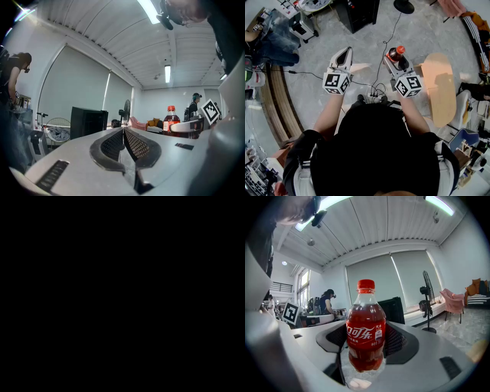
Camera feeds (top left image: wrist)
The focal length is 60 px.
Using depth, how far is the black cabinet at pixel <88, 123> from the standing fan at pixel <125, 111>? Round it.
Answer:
That's roughly 3 feet.
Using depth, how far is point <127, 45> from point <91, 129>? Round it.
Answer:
That's roughly 7 feet.
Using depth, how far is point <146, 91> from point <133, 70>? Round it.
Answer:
That's roughly 7 feet.
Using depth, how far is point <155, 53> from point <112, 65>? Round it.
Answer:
That's roughly 5 feet.
